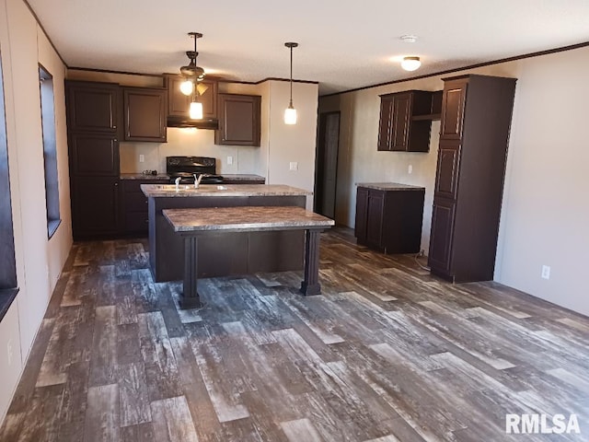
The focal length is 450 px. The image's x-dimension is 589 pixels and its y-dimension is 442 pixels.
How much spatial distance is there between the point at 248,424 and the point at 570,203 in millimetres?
3519

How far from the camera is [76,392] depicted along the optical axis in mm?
2549

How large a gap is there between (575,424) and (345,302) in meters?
2.06

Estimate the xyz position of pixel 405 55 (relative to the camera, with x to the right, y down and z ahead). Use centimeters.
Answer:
(116, -172, 470)

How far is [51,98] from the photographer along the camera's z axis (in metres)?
4.64

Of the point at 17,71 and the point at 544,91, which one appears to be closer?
the point at 17,71

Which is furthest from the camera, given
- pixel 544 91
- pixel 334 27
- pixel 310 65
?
pixel 310 65

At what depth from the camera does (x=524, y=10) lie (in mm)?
3047

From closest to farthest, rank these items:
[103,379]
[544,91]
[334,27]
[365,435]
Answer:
[365,435], [103,379], [334,27], [544,91]

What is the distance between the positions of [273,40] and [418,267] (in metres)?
3.08

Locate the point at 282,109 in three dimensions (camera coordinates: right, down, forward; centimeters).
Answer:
(-19, -167, 671)

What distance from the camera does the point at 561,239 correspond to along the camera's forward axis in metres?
4.21

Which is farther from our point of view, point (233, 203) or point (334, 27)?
point (233, 203)

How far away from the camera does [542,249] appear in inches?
174

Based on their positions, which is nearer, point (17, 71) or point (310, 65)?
point (17, 71)

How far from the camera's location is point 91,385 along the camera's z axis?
8.63ft

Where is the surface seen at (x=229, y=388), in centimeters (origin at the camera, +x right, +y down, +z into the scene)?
(-38, 98, 265)

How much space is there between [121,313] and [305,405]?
194cm

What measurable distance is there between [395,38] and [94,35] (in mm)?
2743

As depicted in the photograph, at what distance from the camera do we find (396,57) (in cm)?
481

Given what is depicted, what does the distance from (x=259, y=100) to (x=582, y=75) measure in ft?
14.0

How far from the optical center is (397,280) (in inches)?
193

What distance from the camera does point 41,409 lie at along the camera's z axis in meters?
2.38
